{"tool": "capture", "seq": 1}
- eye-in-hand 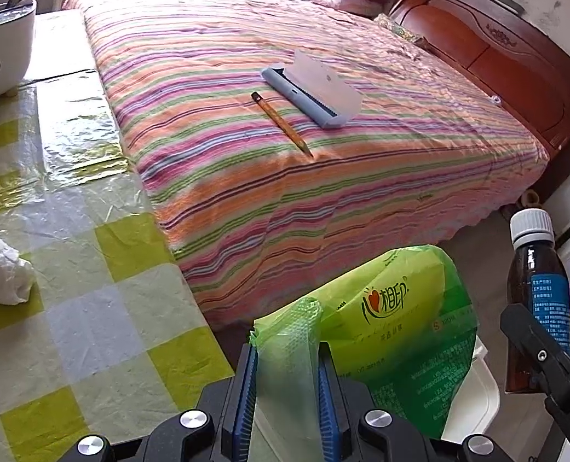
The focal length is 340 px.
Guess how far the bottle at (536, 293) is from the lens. approx. 14.7 cm
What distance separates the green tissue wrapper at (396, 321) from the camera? approx. 13.4 cm
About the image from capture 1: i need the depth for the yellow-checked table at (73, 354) approx. 17.1 cm
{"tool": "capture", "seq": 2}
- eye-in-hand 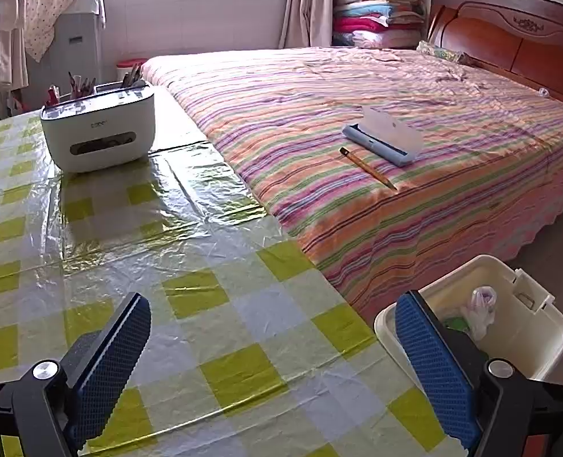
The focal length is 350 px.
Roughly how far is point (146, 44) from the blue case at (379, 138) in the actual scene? approx. 240.1 cm
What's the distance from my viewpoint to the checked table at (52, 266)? approx. 35.4 cm
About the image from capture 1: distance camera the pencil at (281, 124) approx. 41.4 cm
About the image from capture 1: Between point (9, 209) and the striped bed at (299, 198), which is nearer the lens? point (9, 209)
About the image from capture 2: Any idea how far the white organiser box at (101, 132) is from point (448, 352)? approx. 55.0 cm
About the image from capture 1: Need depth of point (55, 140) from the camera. approx. 29.0 cm
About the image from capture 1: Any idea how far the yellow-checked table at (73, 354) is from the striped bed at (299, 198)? approx. 29.0 cm
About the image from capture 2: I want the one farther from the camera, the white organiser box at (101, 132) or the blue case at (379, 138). the blue case
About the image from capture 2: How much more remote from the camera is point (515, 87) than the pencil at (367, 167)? approx. 98.4 cm
